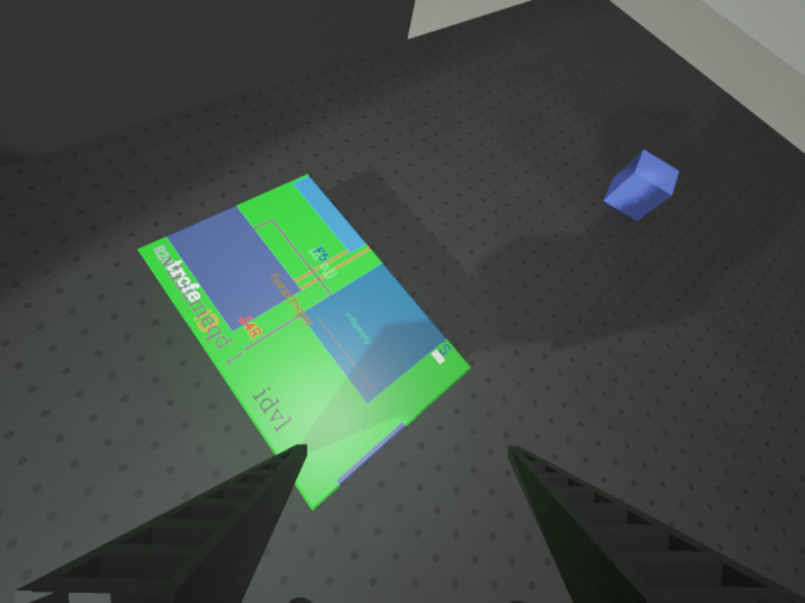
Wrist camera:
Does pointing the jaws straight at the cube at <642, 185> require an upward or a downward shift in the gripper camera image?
In the camera picture, the vertical way to aim at the cube at <642, 185> is up.
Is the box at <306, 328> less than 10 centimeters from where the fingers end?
yep
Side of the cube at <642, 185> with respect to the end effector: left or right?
To center on the cube at <642, 185>, the arm must translate right.
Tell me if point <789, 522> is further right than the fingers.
yep
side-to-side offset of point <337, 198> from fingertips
The side-to-side move that centers the gripper on point <337, 198> is 5 centimeters left.
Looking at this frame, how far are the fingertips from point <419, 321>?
Measured from the fingertips, point <419, 321> is 6 centimeters away.
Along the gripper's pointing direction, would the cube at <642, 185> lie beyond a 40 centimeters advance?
nope
